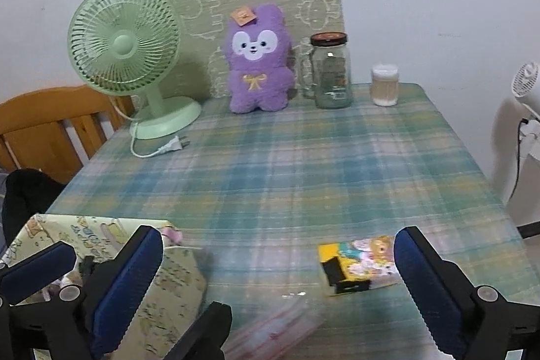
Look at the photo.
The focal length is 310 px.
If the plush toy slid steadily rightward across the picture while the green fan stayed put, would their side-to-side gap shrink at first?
no
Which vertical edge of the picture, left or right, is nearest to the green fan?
left
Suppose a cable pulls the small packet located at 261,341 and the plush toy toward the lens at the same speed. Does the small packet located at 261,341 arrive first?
yes
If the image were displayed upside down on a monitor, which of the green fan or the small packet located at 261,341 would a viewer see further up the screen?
the small packet
